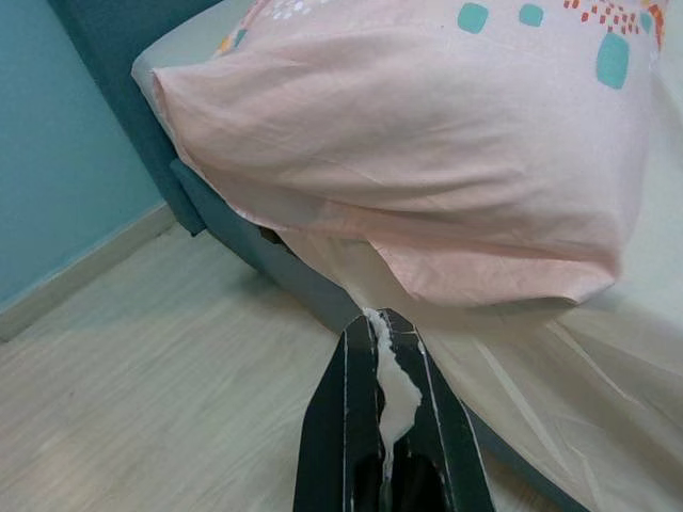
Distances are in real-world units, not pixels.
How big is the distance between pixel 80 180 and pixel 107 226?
0.121 metres

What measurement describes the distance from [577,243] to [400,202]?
0.123 meters

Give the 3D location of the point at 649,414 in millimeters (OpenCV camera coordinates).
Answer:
(218, 114, 312)

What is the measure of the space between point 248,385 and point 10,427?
44.4cm

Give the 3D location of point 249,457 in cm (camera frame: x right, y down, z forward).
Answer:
(-15.6, 32.2, 69.1)

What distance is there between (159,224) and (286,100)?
0.810 meters

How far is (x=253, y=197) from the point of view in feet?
1.325

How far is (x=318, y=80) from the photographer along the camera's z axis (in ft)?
0.965

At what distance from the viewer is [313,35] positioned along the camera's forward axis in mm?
296

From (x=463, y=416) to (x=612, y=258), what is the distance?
262mm

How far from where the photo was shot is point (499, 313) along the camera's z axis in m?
0.358

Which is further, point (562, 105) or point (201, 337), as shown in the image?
point (201, 337)

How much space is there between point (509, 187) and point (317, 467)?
0.826ft

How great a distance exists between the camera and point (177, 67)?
0.339 m

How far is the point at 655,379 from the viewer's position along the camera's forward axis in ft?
0.966

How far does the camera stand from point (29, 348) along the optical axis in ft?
2.880

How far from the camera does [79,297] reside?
939 mm

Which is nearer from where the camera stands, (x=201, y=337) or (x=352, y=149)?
(x=352, y=149)

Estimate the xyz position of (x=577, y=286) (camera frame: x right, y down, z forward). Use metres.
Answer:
(0.155, 0.021, 0.290)

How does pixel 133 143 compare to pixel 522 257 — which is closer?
pixel 522 257

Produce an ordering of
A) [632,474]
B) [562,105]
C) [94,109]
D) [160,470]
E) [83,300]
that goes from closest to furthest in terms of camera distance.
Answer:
[562,105], [632,474], [160,470], [94,109], [83,300]

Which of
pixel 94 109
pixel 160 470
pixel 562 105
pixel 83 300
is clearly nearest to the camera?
pixel 562 105

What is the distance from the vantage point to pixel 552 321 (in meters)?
0.327
